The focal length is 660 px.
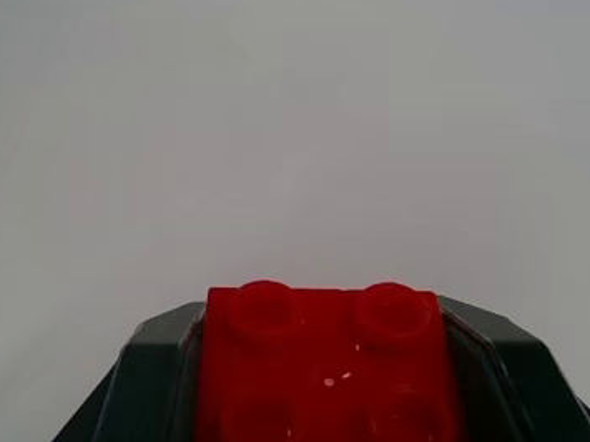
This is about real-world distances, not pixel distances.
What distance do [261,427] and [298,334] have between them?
0.52 inches

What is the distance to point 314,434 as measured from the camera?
7.1cm

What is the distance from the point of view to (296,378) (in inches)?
2.99

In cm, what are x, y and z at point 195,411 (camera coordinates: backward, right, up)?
(-7.3, -1.1, -2.2)

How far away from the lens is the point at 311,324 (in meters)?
0.081

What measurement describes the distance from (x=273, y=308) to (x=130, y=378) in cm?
2.2

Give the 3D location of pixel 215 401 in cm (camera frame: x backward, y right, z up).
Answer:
(-7.4, -0.9, -2.1)

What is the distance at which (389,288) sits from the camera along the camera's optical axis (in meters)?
0.084

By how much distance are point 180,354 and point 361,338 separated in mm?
22

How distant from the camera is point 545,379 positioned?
0.067 m

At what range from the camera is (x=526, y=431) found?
0.062 meters

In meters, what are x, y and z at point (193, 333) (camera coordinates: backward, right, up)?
(-0.078, -0.012, -0.013)

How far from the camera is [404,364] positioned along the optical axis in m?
0.078

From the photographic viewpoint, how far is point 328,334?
8.0cm

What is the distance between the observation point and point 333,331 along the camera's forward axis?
0.080 m
